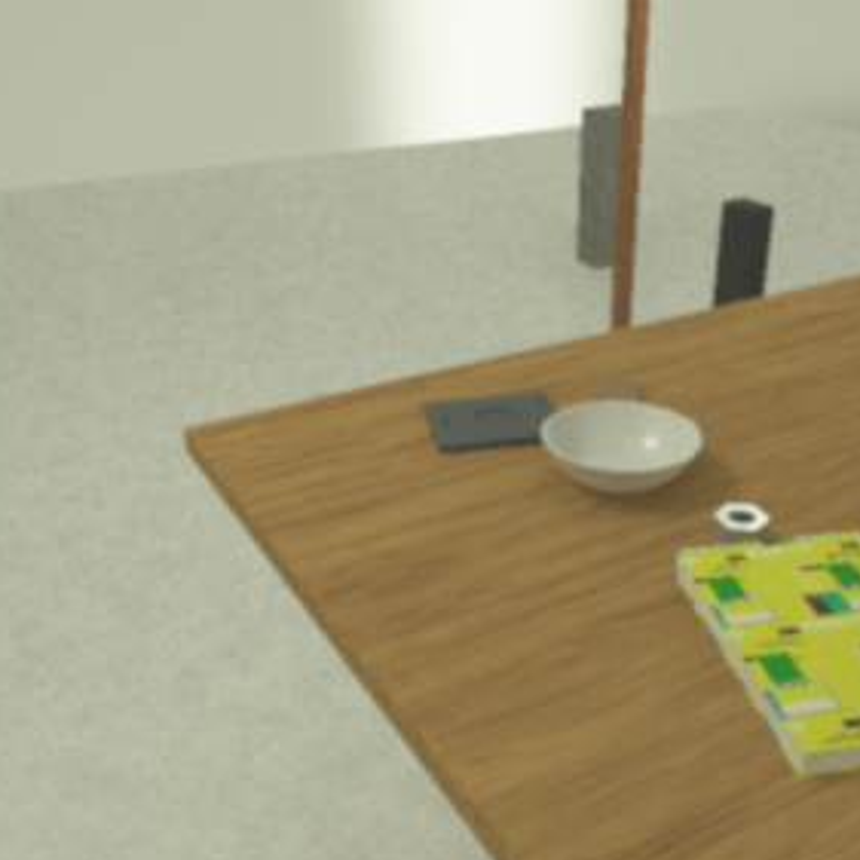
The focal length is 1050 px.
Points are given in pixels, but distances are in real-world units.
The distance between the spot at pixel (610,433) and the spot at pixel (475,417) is 143 mm.
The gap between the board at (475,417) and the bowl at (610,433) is 24 mm.
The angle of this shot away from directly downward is 64 degrees.
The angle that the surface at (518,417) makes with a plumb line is 87 degrees.
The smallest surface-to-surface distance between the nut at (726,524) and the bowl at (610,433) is 53 mm.
